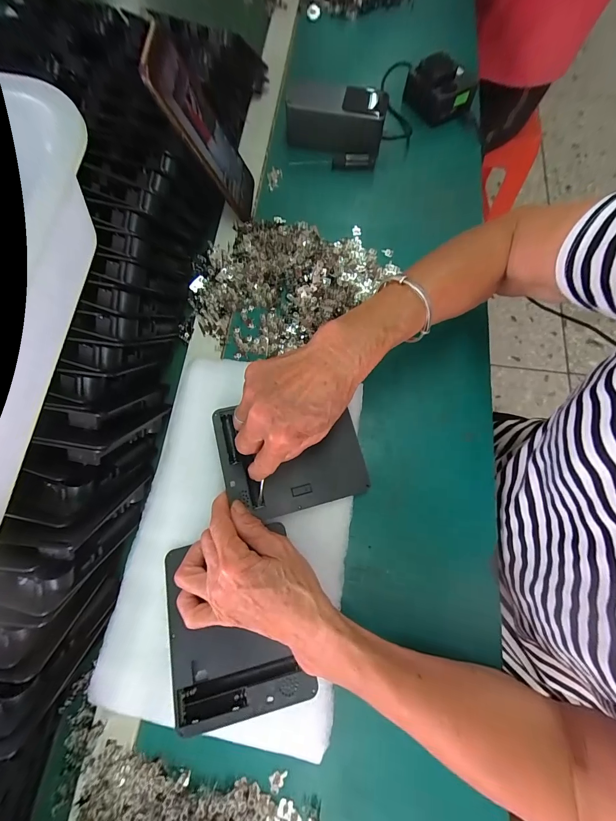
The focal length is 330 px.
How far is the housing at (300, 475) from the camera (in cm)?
31.7
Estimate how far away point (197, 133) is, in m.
0.350
